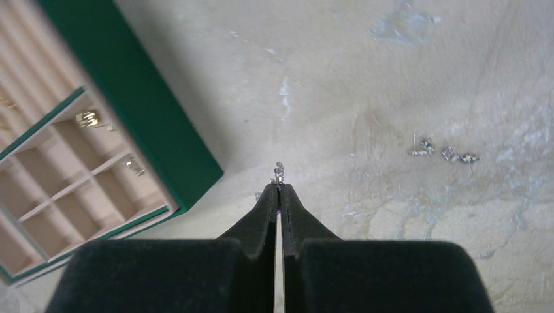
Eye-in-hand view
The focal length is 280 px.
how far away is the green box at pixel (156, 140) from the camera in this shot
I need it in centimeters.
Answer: 18 cm.
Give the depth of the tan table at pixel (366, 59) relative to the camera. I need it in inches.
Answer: 7 in.
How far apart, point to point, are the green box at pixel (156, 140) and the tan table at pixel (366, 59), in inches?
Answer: 6 in.
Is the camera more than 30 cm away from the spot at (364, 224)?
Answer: Nope.
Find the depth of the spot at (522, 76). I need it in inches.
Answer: 6 in.
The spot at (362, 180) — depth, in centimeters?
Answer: 21 cm.
